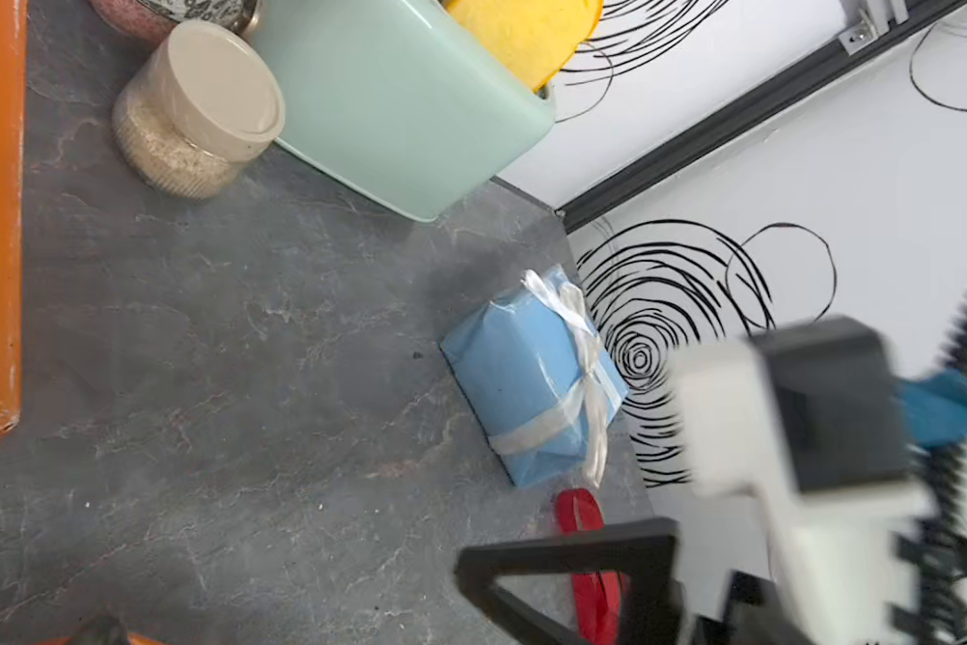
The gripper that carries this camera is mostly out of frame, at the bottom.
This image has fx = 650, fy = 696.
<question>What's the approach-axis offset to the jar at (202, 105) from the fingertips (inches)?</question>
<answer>11.6 inches</answer>
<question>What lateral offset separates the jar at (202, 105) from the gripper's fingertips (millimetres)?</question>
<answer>left 125 millimetres</answer>
